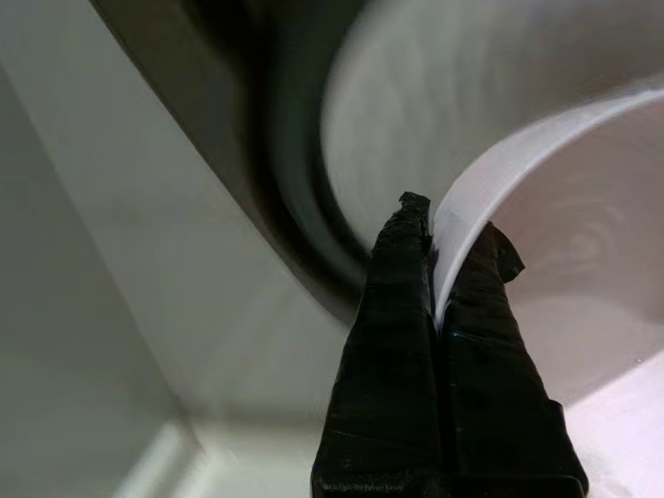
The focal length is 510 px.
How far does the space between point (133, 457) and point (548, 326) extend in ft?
1.250

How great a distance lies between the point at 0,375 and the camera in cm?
33.2

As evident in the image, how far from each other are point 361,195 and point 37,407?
0.260 metres

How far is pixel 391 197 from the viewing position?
1.036 feet

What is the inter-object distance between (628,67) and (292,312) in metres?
0.271

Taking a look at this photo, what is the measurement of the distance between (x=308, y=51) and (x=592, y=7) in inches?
5.88

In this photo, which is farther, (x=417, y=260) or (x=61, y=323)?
(x=61, y=323)

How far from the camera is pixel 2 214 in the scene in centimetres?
34.1

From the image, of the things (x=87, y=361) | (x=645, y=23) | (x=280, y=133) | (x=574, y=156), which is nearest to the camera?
(x=574, y=156)

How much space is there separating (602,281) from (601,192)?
33 millimetres

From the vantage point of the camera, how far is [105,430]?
40.4cm

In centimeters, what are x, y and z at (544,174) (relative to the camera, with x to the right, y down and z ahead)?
(6.7, -2.3, 15.4)

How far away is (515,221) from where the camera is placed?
161 millimetres

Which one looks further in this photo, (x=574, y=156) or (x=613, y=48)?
(x=613, y=48)

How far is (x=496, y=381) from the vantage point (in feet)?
0.254

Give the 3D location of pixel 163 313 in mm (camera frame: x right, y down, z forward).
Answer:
(-138, 54, 429)

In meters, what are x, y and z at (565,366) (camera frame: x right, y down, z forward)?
(0.081, 0.041, 0.168)

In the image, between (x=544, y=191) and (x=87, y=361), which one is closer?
(x=544, y=191)

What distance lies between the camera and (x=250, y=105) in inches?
12.50

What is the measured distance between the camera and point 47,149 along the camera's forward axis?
1.226 feet

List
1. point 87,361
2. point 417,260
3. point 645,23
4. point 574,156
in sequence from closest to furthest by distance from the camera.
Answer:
point 417,260 → point 574,156 → point 645,23 → point 87,361

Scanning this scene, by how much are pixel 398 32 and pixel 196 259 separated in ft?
0.730

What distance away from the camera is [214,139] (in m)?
0.337
